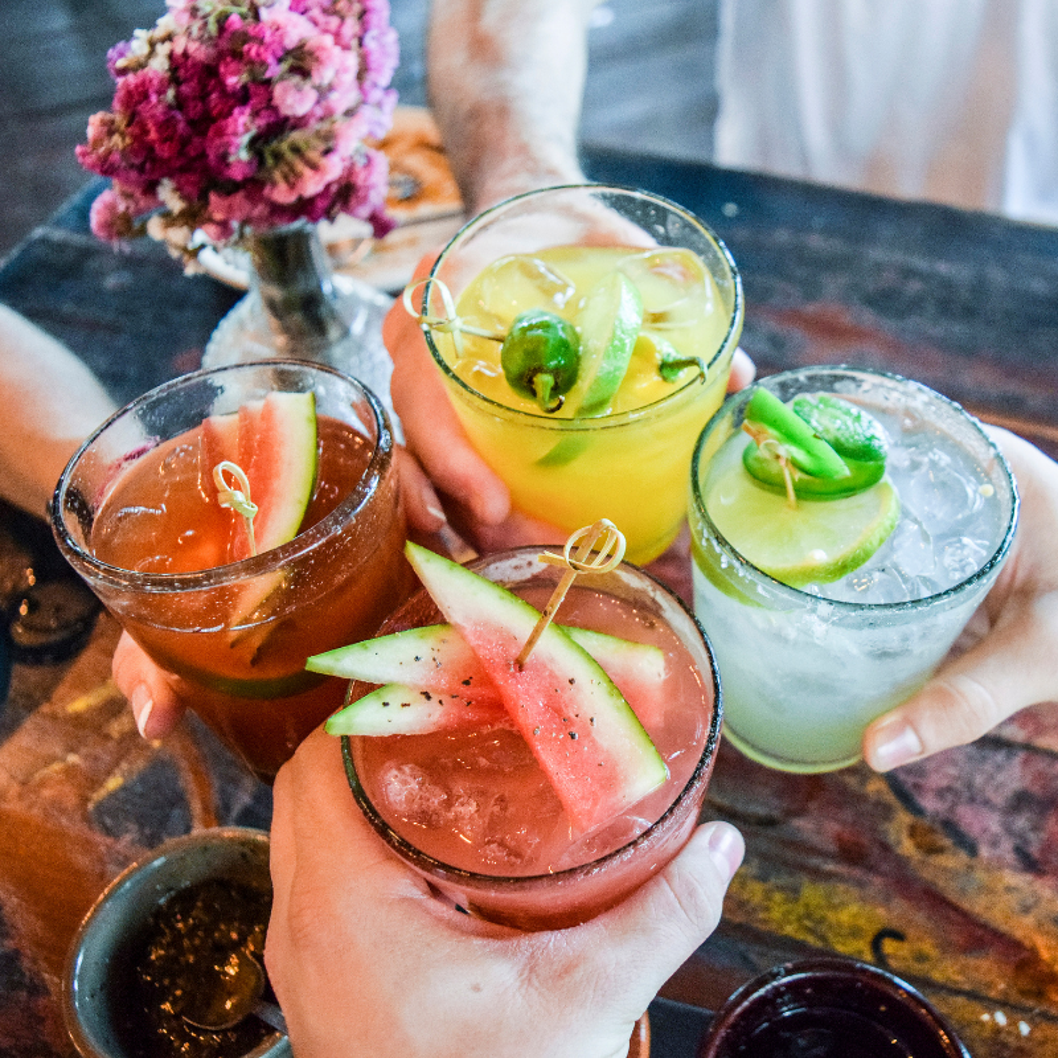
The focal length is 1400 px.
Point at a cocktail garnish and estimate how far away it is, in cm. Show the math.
Pixel: (521, 349)
Endpoints: (405, 291), (575, 376)
Size in pixels = √((575 - 405)² + (376 - 291)²) = 190 px
Real size ≈ 5.0 cm
Depth = focal length × real size / size in pixels = 1400 × 5.0 / 190 = 36.8 cm
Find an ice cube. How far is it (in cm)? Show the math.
Pixel: (521, 288)
Endpoints: (479, 296), (569, 281)
Size in pixels = √((569 - 479)² + (296 - 281)²) = 91 px
Real size ≈ 2.7 cm
Depth = focal length × real size / size in pixels = 1400 × 2.7 / 91 = 41.5 cm
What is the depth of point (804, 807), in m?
0.39
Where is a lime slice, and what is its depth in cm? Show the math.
Pixel: (800, 527)
Endpoints: (709, 515), (888, 537)
Size in pixels = √((888 - 709)² + (537 - 515)²) = 180 px
Real size ≈ 4.6 cm
Depth = focal length × real size / size in pixels = 1400 × 4.6 / 180 = 35.8 cm
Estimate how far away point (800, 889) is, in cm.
37.6
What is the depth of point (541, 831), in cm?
30.7
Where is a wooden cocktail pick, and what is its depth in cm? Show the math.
Pixel: (577, 566)
Endpoints: (515, 667), (611, 521)
Size in pixels = √((611 - 515)² + (667 - 521)²) = 175 px
Real size ≈ 3.7 cm
Depth = focal length × real size / size in pixels = 1400 × 3.7 / 175 = 29.6 cm
